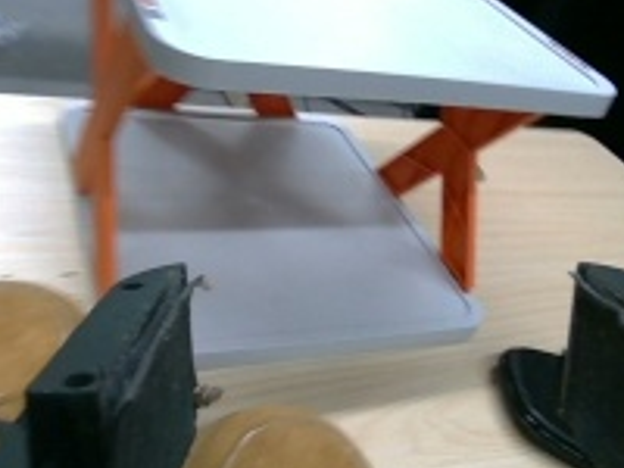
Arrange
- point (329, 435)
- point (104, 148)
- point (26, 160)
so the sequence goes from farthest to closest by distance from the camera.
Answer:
point (26, 160) → point (104, 148) → point (329, 435)

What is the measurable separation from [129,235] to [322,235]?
131 mm

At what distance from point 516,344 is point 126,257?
0.855 feet

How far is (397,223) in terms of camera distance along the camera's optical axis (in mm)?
507

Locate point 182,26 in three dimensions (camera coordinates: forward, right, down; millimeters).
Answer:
(266, -50, -80)

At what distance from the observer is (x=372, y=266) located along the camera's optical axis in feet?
1.496

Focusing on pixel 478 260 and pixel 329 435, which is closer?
pixel 329 435

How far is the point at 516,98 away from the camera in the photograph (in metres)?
0.313

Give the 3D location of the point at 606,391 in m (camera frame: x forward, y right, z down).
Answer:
(0.090, 0.040, 0.021)

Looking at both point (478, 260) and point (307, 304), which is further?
point (478, 260)

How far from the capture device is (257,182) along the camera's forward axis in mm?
499

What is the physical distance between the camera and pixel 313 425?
27.2cm

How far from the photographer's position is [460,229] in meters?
0.459

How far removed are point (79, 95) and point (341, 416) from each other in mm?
1611

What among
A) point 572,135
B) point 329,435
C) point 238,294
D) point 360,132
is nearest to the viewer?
point 329,435

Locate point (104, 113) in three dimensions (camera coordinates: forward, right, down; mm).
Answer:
(342, -103, -59)

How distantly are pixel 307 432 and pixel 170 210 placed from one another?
0.223 m

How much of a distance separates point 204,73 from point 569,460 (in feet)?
0.966

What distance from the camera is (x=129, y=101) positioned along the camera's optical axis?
1.032 feet

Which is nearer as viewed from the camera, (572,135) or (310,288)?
(310,288)

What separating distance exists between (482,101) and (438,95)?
24 millimetres

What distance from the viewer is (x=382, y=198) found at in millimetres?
532

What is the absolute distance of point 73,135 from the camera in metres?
0.481
